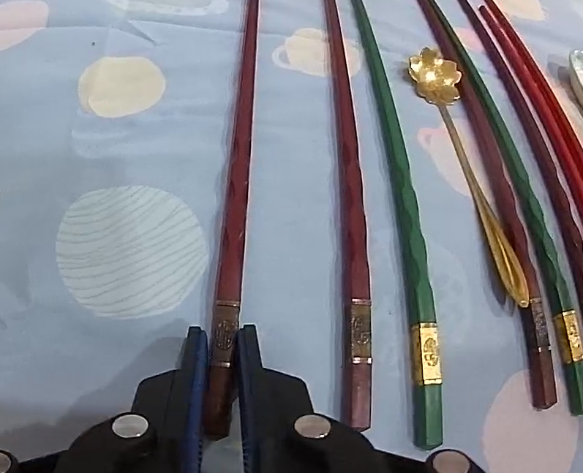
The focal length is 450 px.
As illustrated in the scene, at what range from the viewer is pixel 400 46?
0.667ft

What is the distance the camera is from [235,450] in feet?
0.384

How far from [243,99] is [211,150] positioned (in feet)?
0.091

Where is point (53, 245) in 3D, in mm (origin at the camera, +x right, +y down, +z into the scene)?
(-77, 3, 131)

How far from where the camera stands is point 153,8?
18.7 cm

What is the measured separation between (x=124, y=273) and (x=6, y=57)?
4.79 inches

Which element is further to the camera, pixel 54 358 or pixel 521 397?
pixel 521 397

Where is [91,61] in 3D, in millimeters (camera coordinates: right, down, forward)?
(-83, -74, 166)

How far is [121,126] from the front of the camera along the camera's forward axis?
6.09 inches

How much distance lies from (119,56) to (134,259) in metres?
0.093

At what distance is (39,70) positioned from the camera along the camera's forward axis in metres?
0.160

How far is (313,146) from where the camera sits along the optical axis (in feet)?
0.545

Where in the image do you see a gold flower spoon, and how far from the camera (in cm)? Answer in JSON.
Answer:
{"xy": [434, 77], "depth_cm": 18.9}

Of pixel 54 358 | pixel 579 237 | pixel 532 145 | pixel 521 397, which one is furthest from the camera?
pixel 532 145

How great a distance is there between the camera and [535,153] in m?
0.190

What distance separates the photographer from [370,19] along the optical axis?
0.686 ft

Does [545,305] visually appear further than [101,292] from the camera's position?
Yes

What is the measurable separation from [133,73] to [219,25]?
0.160 ft
